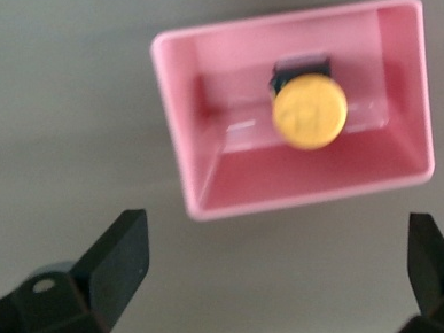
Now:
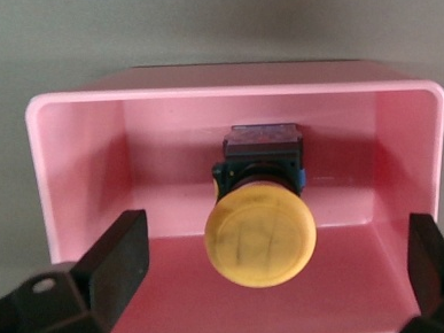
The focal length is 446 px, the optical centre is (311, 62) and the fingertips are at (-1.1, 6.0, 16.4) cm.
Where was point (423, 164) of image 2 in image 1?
[414, 60]
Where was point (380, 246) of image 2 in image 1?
[396, 137]
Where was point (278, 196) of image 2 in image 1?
[318, 80]
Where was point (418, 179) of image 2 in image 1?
[412, 72]
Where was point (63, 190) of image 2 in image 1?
[179, 100]
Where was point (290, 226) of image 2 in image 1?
[329, 99]
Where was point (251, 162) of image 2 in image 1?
[296, 73]
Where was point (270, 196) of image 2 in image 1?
[313, 81]
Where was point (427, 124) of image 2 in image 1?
[412, 30]
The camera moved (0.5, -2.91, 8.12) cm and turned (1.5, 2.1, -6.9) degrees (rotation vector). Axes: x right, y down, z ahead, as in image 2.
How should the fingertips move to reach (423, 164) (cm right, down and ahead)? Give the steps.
In image 1: (414, 60)
Lens distortion: small
With the camera's turn undone = (414, 60) rotated by (-1.5, -2.1, 6.9) degrees = (396, 83)
Disparity in y = 83 - 164 = -81 px
Pixels from centre = 83 - 62 = 21 px
Depth = (focal length × move down - pixels from centre × move ahead) / disparity = (446 × (-2.91) - 21 × 8.12) / (-81) = (-1297.86 - 170.52) / (-81) = -1468.38 / (-81) = 18.1 cm
Right of the camera = (x - centre x) × depth / focal length = (423 - 311) × 18.1 / 446 = 4.5 cm
Down from the camera = (y - centre y) × depth / focal length = (164 - 62) × 18.1 / 446 = 4.1 cm
Offset = (right, down, depth) - fingertips = (4.5, 4.1, 18.1) - (-1.1, 6.0, 16.4) = (5.6, -1.9, 1.7) cm
Between the fingers? no
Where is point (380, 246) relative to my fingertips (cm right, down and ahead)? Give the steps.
In image 1: (396, 137)
Lens distortion: small
With the camera's turn undone = (396, 137) rotated by (-1.5, -2.1, 6.9) degrees = (369, 157)
Disparity in y = 157 - 246 = -89 px
Pixels from centre = 157 - 62 = 95 px
Depth = (focal length × move down - pixels from centre × move ahead) / disparity = (446 × (-2.91) - 95 × 8.12) / (-89) = (-1297.86 - 771.4) / (-89) = -2069.26 / (-89) = 23.3 cm
Right of the camera = (x - centre x) × depth / focal length = (380 - 311) × 23.3 / 446 = 3.6 cm
Down from the camera = (y - centre y) × depth / focal length = (246 - 62) × 23.3 / 446 = 9.6 cm
Offset = (right, down, depth) - fingertips = (3.6, 9.6, 23.3) - (-1.1, 6.0, 16.4) = (4.7, 3.6, 6.9) cm
Between the fingers? no
